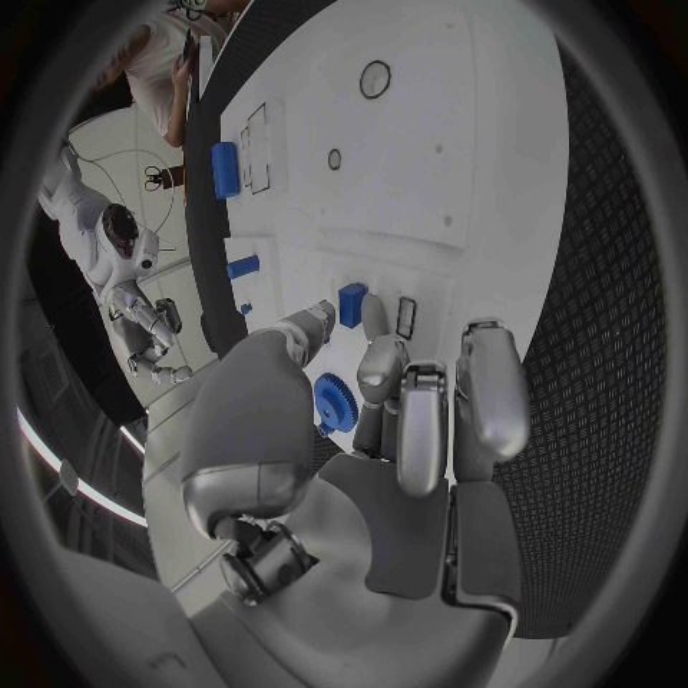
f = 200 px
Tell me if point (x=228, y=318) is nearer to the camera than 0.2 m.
No.
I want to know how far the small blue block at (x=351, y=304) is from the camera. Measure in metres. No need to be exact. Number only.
0.13
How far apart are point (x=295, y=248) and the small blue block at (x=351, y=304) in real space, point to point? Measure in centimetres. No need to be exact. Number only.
9
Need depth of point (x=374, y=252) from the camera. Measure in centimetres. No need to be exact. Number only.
13
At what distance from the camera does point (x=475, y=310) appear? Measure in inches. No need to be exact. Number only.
4
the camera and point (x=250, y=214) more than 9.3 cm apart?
Yes.
